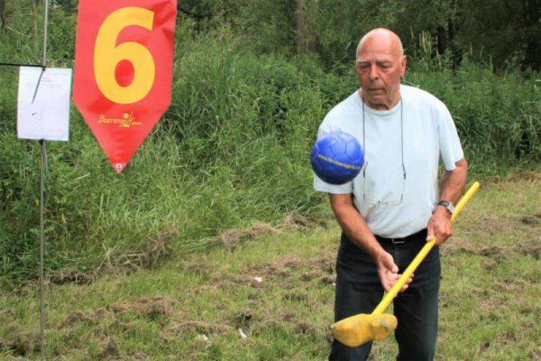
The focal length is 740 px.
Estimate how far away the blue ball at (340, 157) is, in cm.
288.7
